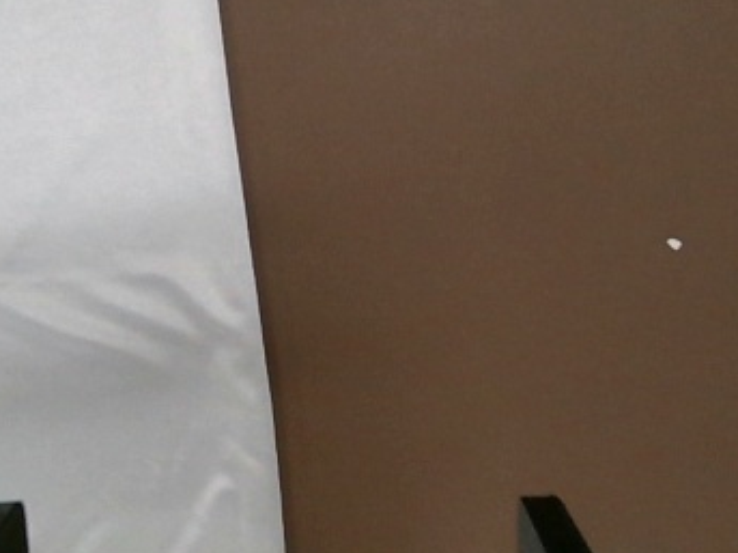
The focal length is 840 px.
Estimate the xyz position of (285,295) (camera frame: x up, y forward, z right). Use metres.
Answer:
(-0.013, 0.606, -0.061)

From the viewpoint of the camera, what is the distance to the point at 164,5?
0.554m

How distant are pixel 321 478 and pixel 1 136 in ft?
1.121

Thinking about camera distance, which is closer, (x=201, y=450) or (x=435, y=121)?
(x=435, y=121)

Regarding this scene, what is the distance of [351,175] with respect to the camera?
58.8cm

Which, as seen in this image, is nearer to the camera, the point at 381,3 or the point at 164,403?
the point at 381,3

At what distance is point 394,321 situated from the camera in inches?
24.18

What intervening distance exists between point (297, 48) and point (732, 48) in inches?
11.99

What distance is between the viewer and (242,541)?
0.642 metres

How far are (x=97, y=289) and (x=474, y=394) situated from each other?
286 millimetres

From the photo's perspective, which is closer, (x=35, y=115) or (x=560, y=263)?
(x=35, y=115)

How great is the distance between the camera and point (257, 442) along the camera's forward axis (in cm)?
62.6

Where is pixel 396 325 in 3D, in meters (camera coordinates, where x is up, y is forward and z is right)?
(-0.035, 0.615, 0.020)

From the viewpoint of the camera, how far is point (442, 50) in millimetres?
572

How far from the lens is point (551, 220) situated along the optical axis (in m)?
0.603

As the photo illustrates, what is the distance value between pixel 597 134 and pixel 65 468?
459 millimetres

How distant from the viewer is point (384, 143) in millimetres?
584

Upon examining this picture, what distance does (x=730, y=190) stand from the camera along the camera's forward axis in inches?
23.80

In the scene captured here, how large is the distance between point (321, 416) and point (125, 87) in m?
0.277

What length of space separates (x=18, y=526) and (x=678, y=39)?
0.554 meters

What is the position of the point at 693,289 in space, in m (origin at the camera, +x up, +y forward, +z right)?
(-0.008, 0.620, 0.236)
